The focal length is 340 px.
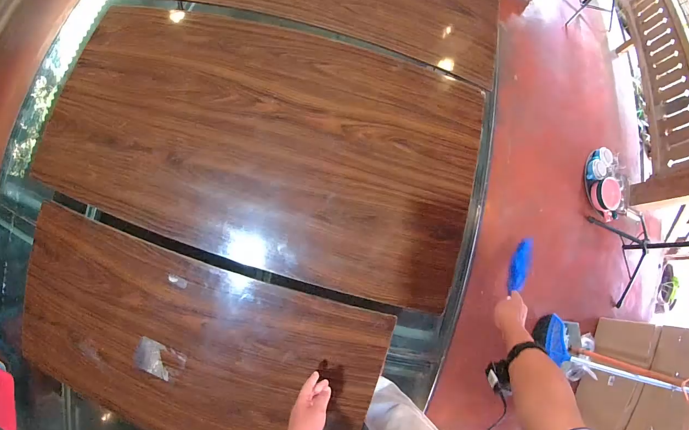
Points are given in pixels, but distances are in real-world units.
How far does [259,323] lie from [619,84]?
2074 mm

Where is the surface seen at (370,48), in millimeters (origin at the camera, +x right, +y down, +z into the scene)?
(68, -421, 780)

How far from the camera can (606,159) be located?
3.823ft

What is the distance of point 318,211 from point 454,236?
327 mm

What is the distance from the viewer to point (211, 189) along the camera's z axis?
2.279 ft

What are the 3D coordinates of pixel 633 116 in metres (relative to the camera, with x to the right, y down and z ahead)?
(1.660, -0.536, 1.322)

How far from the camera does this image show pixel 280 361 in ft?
2.237

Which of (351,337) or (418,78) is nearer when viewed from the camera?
(351,337)

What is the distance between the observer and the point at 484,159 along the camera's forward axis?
117.9 centimetres

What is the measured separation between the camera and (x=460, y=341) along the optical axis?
1.159m

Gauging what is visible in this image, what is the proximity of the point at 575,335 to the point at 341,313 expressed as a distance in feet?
3.598

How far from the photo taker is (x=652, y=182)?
1083 mm

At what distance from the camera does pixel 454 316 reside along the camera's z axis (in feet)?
3.788

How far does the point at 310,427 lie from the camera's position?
477 millimetres

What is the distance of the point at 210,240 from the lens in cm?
69.7

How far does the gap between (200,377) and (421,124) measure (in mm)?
787

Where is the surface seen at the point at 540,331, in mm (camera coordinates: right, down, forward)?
(777, 466, 1112)

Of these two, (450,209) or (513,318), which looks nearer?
(513,318)

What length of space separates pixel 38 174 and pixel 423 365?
1.400 meters

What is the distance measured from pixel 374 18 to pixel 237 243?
673 mm

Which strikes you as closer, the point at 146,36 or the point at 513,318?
the point at 513,318
